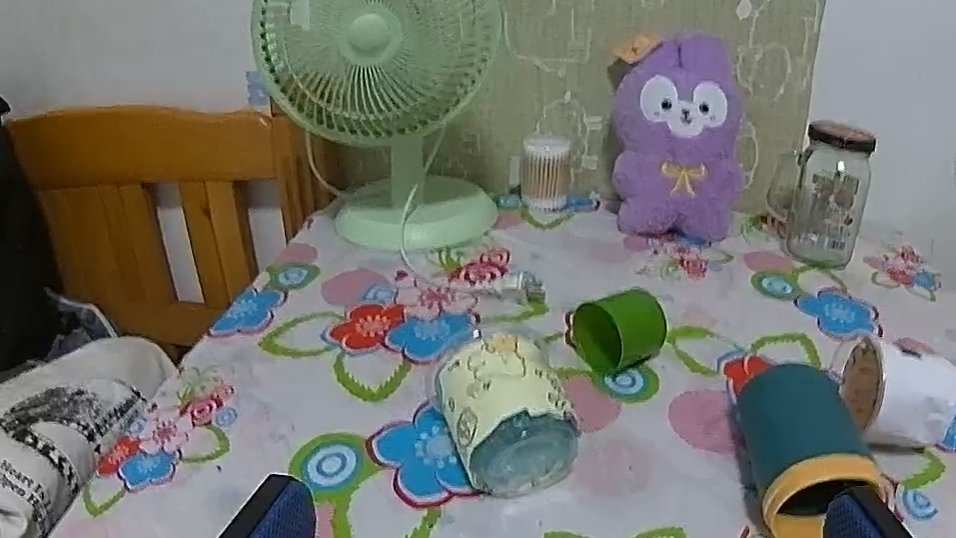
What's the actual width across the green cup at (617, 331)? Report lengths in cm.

4.9 cm, roughly.

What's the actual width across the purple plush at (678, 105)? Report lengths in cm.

12.3 cm, roughly.

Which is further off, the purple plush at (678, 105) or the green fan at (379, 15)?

the purple plush

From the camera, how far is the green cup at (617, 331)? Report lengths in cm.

I'd say 40.2 cm.

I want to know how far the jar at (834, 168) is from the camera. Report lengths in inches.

The depth is 22.0 in.

